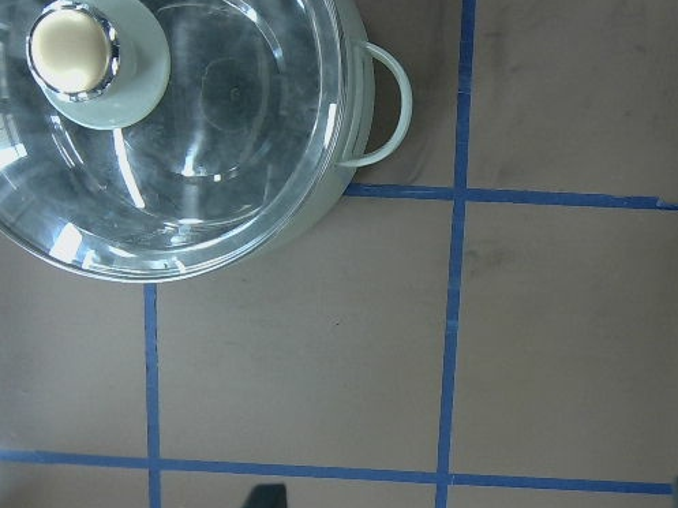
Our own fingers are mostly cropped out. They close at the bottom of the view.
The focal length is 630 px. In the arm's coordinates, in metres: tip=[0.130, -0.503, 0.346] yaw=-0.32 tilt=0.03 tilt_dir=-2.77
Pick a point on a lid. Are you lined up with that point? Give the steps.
Lid: at (100, 174)
Spot straight below the gripper: (456, 283)
Gap right in the picture ≈ -0.234 m
Gap up in the picture ≈ 0.089 m
Picture right, in the arm's axes = (cos(yaw), sin(yaw)) = (cos(-0.32), sin(-0.32)) = (0.949, -0.315)
Picture up, in the arm's axes = (-sin(yaw), cos(yaw)) = (0.315, 0.949)
Move = gap right × picture right + gap up × picture up = -0.234 × (0.949, -0.315) + 0.089 × (0.315, 0.949) = (-0.194, 0.158) m
Goal = tip + move = (0.130, -0.503) + (-0.194, 0.158) = (-0.064, -0.345) m
Length of the move = √((-0.194)² + 0.158²) = 0.250 m
Lined up (within 0.02 m)? 0.250 ≥ 0.02, so no
